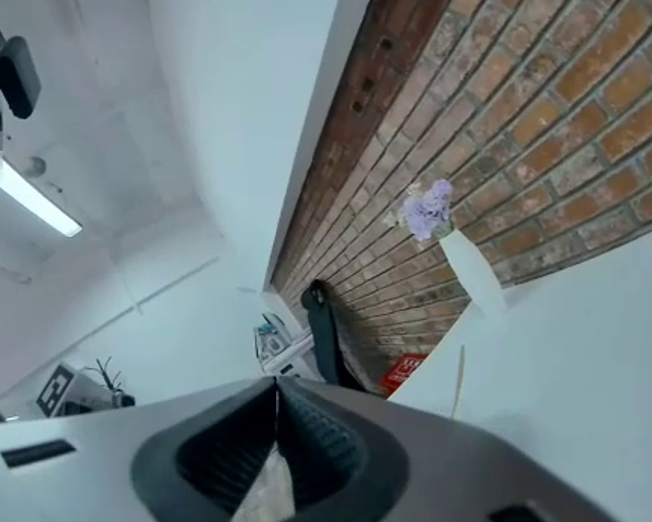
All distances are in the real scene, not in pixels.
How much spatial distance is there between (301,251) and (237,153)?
2.342 feet

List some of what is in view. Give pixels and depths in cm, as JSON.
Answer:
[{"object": "thin spoon handle", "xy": [461, 368], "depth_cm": 41.1}]

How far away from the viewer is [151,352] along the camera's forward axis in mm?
2043

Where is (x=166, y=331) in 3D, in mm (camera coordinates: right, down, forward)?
(-1847, 844, 2191)

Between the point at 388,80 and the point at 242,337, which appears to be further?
the point at 242,337

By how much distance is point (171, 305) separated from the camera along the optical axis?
7.603 feet

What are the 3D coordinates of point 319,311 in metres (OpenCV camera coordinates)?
(-0.037, 0.309, 1.381)

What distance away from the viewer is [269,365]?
5.777 feet

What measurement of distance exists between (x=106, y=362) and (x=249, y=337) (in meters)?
1.87

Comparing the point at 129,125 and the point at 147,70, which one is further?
the point at 129,125

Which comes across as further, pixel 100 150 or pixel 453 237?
pixel 100 150

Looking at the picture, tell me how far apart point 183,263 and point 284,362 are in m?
1.87

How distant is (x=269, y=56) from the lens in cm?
52.1

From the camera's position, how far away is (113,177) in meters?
1.67

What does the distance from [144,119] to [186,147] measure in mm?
508

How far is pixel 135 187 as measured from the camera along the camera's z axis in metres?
1.99

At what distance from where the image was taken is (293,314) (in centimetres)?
264.1

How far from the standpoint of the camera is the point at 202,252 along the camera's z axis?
2692 millimetres
